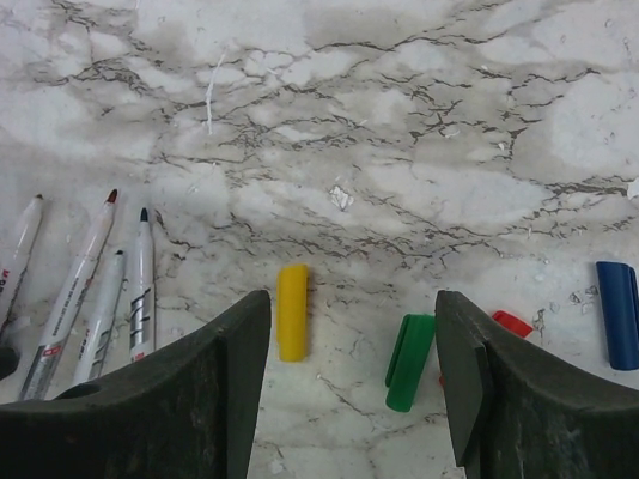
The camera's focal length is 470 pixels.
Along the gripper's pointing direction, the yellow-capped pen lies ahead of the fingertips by thirty-six millimetres.
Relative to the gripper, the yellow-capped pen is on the left.
